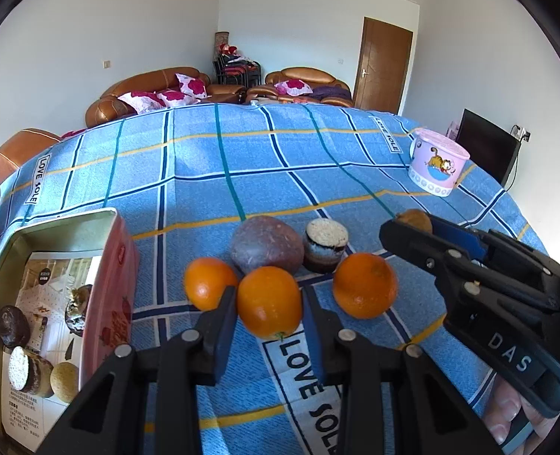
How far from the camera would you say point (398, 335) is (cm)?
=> about 13.3cm
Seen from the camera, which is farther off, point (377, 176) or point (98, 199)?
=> point (377, 176)
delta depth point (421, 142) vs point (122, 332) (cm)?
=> about 17.9cm
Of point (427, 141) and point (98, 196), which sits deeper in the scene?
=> point (427, 141)
